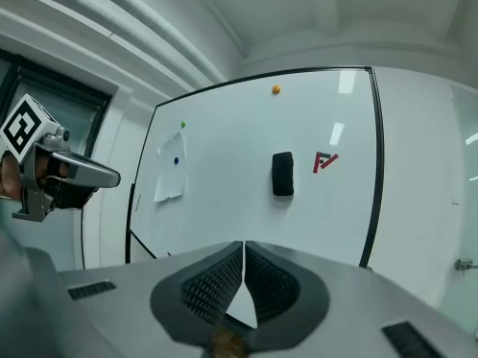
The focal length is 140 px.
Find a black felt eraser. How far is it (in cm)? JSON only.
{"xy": [282, 166], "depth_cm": 36.7}
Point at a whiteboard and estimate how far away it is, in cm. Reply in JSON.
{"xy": [237, 124], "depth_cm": 51.1}
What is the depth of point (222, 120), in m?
0.55
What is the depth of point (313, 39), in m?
1.39
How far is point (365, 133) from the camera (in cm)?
30.7
